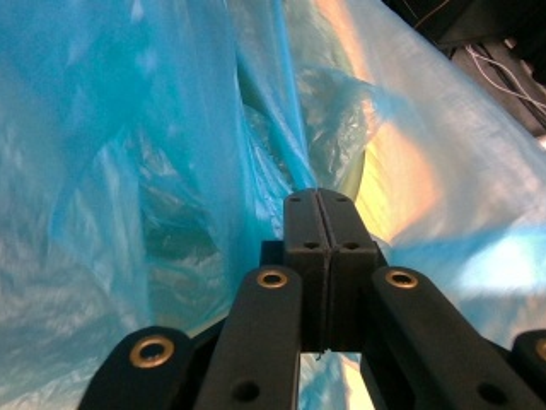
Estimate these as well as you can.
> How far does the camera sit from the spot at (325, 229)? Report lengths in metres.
Roughly 0.089 metres.
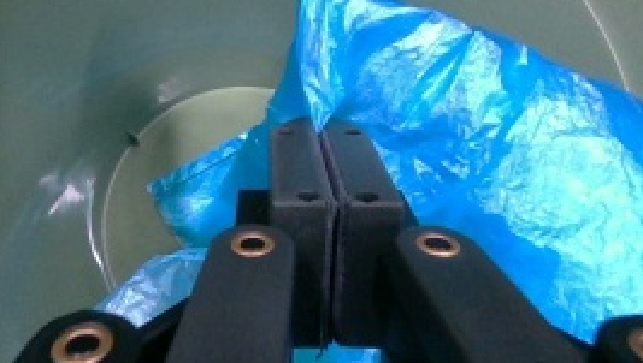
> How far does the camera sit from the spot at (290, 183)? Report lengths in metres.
Roughly 0.086 metres.
